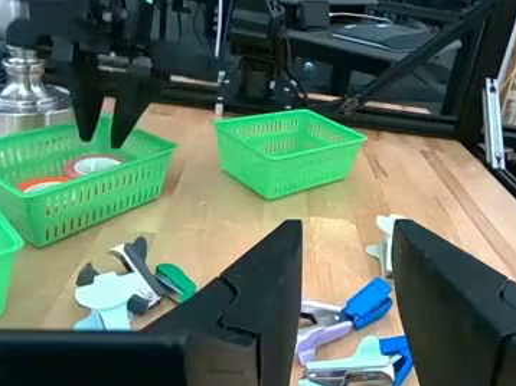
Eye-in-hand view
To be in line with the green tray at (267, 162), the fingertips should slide 47 millimetres left.
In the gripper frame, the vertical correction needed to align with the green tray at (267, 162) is 112 millimetres down.
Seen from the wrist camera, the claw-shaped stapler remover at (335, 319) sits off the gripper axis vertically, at 165 millimetres down.
